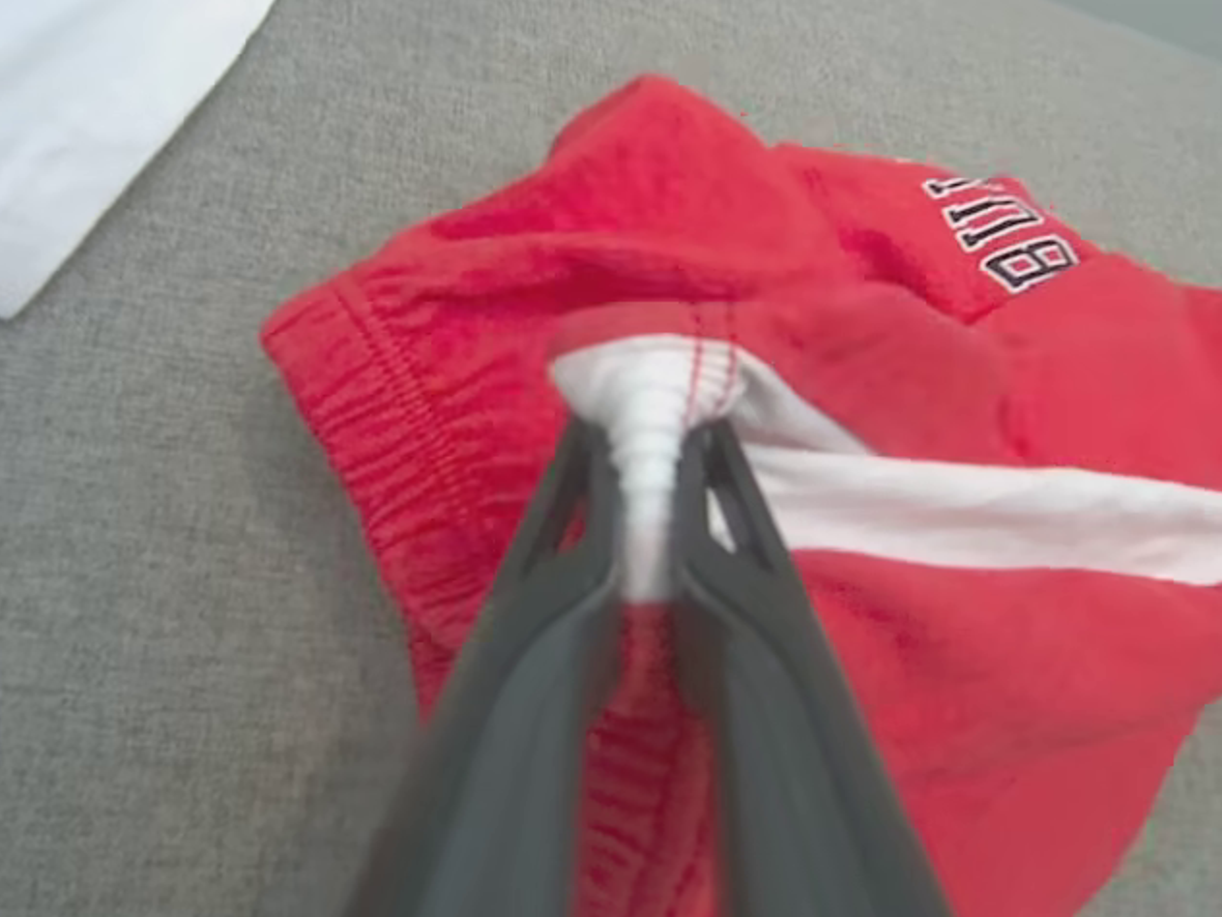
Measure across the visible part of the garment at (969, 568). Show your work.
Actual size ≈ 16.5 cm
Endpoints: (798, 148), (1098, 885)
Apparent size = √((1098 - 798)² + (885 - 148)²) = 796 px
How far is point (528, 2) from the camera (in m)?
0.264
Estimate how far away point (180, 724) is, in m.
0.156
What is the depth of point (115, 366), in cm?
17.7
